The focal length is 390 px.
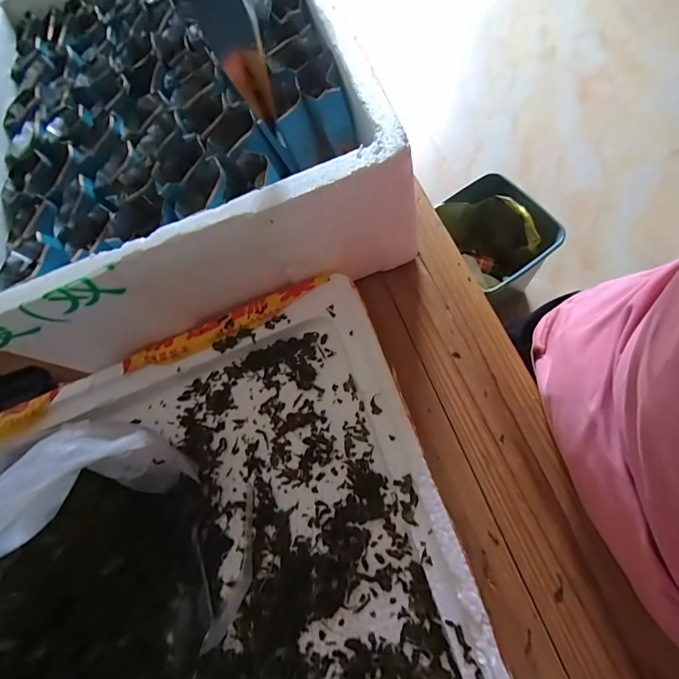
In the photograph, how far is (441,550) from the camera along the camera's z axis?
0.286 metres

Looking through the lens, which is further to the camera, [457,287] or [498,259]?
[498,259]

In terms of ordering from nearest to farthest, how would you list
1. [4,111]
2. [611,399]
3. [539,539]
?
[611,399], [539,539], [4,111]

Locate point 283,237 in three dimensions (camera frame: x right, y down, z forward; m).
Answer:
(-0.044, -0.082, 0.307)

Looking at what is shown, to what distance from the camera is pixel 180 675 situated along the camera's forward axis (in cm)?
32.4

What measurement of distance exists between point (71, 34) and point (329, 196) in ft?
1.322

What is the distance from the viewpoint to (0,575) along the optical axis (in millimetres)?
308

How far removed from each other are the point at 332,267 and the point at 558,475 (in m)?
0.266

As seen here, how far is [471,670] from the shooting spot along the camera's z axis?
27.1cm

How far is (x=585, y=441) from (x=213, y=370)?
1.079 feet

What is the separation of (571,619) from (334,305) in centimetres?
30.2

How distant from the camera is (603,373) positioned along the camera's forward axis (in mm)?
288

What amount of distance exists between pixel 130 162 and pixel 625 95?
1299 millimetres

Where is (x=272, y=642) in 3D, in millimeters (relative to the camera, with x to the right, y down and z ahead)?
(-48, 223, 319)

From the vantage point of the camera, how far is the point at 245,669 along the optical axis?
31.5 cm

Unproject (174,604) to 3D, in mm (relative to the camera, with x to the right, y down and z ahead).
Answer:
(-132, 212, 350)

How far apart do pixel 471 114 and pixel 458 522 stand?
1.233 meters

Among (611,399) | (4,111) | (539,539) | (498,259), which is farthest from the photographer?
(498,259)

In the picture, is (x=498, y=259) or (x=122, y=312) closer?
(x=122, y=312)

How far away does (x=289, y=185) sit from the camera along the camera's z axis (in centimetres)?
27.4

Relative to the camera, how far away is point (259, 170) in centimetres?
32.1

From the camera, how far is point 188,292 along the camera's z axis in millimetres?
337

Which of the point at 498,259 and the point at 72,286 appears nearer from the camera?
the point at 72,286
